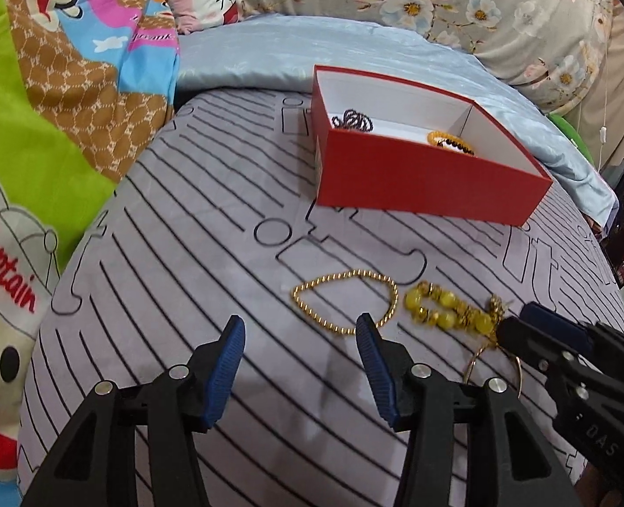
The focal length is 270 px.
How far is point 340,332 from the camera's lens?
14.5 cm

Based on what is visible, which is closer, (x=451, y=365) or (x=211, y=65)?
(x=451, y=365)

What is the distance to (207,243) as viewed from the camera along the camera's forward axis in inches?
6.61

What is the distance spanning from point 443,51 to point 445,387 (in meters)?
1.176

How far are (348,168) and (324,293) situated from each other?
0.274 ft

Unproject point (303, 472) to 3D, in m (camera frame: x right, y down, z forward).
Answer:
(-0.003, 0.106, 0.099)

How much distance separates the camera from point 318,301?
0.509ft

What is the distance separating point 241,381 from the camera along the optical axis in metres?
0.123

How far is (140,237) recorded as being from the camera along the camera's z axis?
16.2 cm

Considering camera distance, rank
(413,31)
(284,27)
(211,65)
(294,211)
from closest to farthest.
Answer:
(294,211), (211,65), (284,27), (413,31)

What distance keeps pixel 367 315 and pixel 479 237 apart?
0.510 feet

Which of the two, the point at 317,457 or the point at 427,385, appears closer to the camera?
the point at 427,385

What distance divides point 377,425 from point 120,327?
15.3 cm

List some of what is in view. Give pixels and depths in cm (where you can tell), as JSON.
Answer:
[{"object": "yellow stone bracelet", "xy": [448, 309]}, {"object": "red box", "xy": [422, 182], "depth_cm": 18.3}, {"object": "colourful cartoon quilt", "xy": [35, 117]}, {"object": "floral cover", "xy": [495, 3]}, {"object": "pale blue cover", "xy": [280, 47], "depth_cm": 40.0}, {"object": "gold bead bracelet", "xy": [344, 302]}]

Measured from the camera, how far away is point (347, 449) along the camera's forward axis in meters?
0.109

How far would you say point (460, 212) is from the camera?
0.209m

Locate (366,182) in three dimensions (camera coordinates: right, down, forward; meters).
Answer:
(0.039, -0.050, 0.184)

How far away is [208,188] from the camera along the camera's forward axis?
0.198m
